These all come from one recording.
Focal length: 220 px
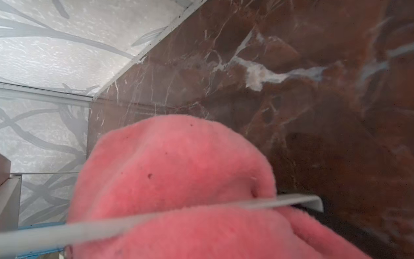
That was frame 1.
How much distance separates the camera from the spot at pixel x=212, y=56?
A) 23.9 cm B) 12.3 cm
A

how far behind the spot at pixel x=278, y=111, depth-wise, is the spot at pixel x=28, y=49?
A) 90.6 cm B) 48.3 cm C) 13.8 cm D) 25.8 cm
D

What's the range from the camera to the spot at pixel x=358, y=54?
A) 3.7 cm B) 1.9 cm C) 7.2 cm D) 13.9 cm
D

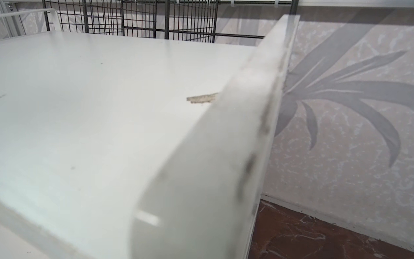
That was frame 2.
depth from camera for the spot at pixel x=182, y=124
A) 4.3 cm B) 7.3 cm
B

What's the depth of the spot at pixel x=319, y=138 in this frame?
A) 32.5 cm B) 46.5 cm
B

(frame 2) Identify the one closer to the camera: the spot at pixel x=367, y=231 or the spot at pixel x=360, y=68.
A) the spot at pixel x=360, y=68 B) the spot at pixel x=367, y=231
A

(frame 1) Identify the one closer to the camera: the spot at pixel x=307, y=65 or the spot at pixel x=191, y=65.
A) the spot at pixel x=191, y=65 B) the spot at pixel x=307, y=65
B

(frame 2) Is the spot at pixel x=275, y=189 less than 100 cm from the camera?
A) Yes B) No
A

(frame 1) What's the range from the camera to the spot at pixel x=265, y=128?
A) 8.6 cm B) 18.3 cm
B

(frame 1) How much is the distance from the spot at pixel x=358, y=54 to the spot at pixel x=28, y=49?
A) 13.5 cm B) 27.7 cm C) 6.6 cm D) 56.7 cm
D

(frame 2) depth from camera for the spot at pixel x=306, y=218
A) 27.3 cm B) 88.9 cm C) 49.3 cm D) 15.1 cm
C

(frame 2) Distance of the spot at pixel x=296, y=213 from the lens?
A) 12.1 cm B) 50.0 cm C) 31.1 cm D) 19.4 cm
B

